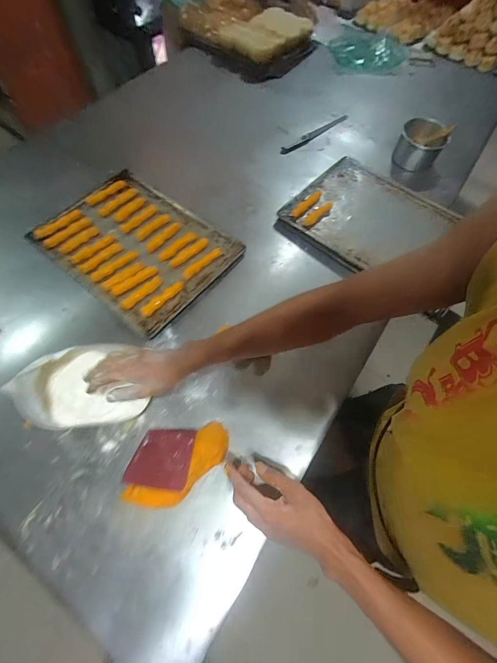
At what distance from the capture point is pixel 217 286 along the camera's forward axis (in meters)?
0.67

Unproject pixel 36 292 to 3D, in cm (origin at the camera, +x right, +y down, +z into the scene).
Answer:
(-47.2, -8.6, 63.9)

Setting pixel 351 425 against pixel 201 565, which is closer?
pixel 201 565

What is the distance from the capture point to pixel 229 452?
1.693 ft

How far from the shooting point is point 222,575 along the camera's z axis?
440 mm

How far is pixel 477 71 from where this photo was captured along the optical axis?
1.31 metres

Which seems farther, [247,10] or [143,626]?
[247,10]

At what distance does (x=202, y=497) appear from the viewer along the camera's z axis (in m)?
0.49

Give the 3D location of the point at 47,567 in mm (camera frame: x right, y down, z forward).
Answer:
(-308, 360, 439)

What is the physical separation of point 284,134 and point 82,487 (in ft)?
3.56

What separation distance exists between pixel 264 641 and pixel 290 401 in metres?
1.70

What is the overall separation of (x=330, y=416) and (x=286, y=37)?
1.31m

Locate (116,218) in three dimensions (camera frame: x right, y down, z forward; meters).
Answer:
(-0.343, -0.292, 0.746)

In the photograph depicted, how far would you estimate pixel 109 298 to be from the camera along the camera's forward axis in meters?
0.64

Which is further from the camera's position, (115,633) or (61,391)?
(61,391)

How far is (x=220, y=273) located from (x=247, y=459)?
1.329 ft

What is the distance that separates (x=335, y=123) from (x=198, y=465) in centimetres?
110.4

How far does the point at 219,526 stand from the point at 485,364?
449 millimetres

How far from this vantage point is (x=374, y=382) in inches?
58.30

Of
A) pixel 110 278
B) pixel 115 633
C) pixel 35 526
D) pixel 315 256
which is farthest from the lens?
pixel 315 256

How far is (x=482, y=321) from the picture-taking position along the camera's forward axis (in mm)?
233

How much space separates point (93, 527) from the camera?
1.518ft

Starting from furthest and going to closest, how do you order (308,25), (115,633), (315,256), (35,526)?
(308,25)
(315,256)
(35,526)
(115,633)
